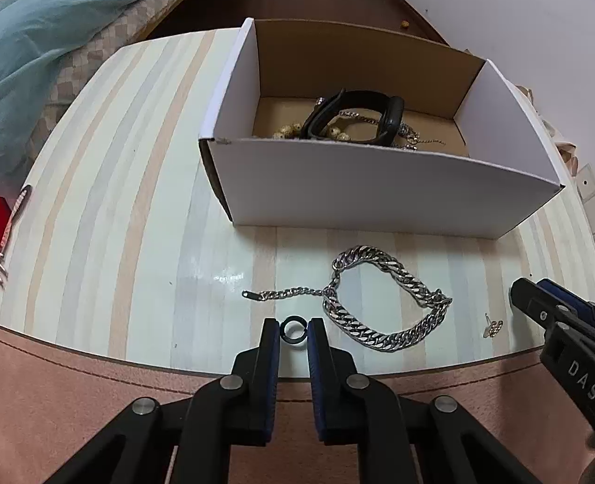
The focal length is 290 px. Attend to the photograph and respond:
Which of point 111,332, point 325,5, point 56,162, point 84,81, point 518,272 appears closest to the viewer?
point 111,332

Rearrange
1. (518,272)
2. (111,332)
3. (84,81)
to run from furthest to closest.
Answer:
(84,81), (518,272), (111,332)

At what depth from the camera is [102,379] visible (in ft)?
0.394

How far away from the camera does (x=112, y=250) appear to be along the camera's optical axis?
152mm

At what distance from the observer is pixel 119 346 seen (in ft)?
0.423

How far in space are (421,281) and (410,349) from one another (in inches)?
1.55

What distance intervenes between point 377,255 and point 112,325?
0.157m

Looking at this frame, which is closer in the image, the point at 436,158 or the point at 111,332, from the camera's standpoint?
the point at 436,158

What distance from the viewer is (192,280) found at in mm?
147

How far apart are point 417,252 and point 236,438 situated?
0.139 meters

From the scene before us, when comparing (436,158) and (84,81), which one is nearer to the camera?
(436,158)

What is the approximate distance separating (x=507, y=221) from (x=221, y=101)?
0.171m

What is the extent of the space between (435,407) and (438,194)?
0.097 meters

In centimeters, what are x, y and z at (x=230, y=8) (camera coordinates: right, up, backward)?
(-38.0, 137.2, -123.3)

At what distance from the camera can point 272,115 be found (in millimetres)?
197

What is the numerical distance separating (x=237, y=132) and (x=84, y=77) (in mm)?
379

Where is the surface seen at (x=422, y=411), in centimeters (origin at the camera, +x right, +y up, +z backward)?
(3.5, -4.6, -6.3)

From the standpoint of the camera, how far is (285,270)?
15.2cm

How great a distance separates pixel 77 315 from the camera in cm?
13.3

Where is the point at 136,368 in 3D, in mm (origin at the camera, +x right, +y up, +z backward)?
(-87, -67, -125)

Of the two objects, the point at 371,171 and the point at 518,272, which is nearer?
the point at 371,171

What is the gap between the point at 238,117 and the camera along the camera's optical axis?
141 mm

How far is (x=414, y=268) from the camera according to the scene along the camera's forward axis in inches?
6.10
